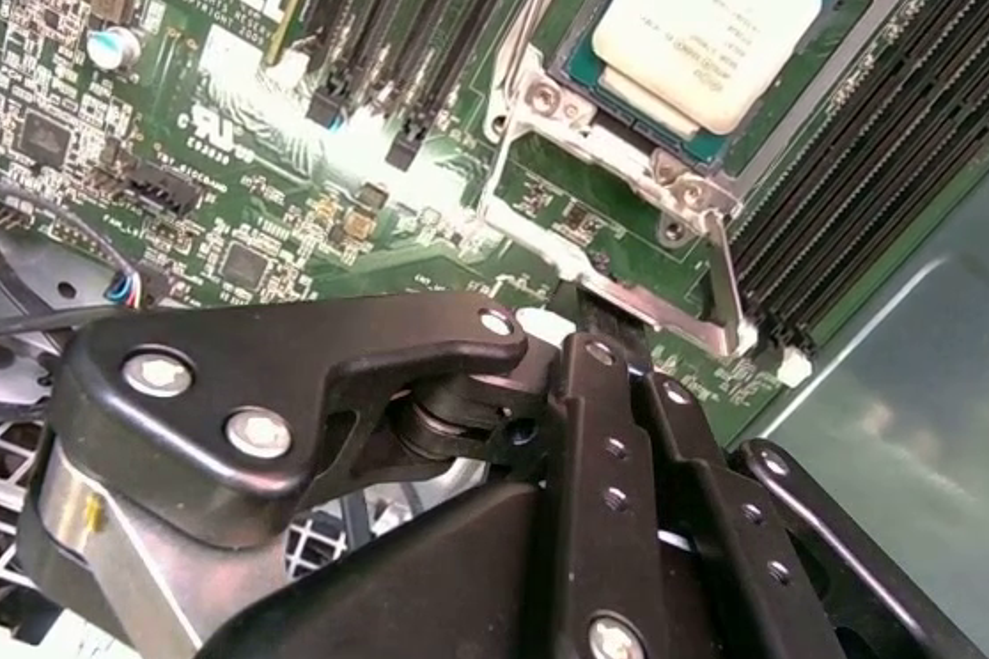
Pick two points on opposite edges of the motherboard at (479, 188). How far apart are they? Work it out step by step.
Actual size: about 25.9 cm
Opposite edges: (25, 188), (968, 188)
Size in pixels = 968 - 25 = 943 px
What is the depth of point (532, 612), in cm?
6.8
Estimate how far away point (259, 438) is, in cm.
7.0
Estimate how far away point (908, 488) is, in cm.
16.9
